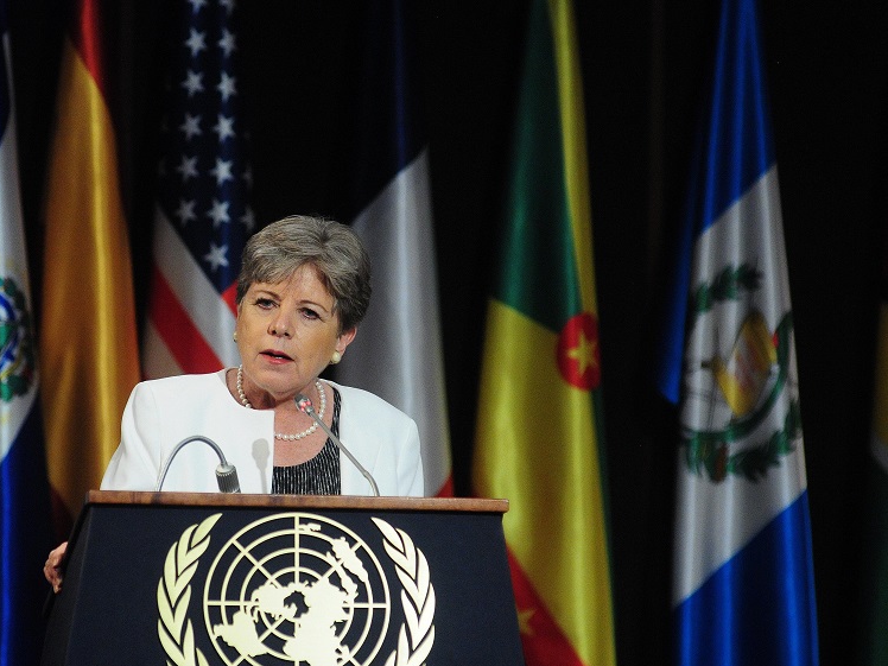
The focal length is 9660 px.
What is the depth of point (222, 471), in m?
12.533
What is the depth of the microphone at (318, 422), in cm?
1255.0
